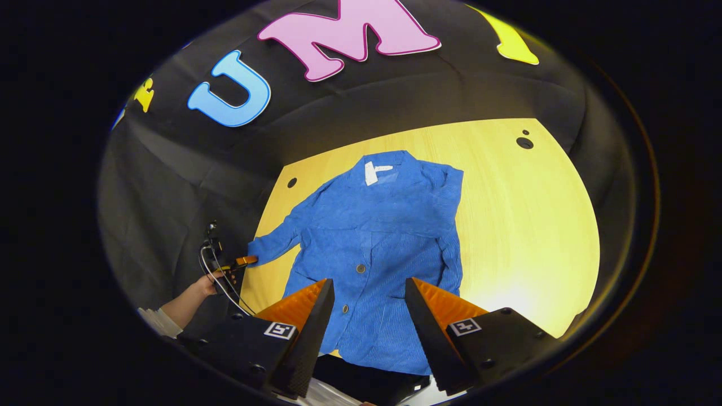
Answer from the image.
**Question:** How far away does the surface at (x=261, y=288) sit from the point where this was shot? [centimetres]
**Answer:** 49.9 cm

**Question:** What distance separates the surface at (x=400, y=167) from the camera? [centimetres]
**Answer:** 47.8 cm

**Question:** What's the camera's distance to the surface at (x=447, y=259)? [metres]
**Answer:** 0.294 m

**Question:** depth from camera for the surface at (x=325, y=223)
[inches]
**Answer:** 19.9 in

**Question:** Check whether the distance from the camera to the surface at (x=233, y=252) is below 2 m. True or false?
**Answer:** true

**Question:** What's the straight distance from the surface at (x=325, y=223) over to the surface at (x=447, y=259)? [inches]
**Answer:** 13.4 in

